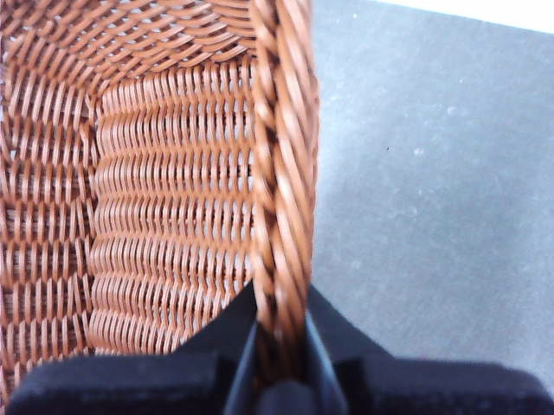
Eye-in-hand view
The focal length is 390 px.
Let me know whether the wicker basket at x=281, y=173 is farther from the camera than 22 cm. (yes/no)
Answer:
no
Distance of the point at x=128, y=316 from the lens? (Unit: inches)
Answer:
Looks like 7.9 in.
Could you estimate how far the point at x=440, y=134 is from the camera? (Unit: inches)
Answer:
Roughly 21.0 in from the viewpoint.
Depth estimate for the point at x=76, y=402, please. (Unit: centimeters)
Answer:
5.2 cm or so.
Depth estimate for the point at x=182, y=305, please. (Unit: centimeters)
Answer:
Maybe 18.2 cm.
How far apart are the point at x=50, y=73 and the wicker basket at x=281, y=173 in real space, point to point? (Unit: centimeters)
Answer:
Roughly 17.3 cm in a straight line.
